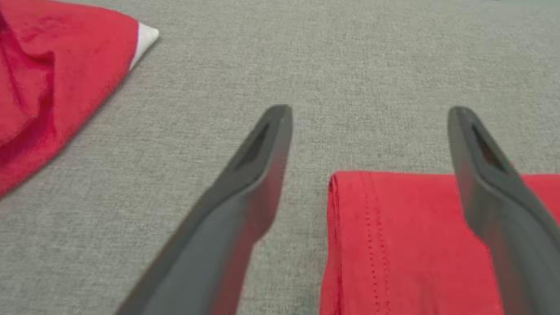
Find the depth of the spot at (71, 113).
The spot at (71, 113) sits about 23.5 centimeters away.
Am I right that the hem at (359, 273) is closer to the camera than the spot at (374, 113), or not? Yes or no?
yes
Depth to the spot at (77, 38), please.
Depth: 26.1 centimeters.
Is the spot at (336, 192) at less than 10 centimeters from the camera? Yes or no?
no
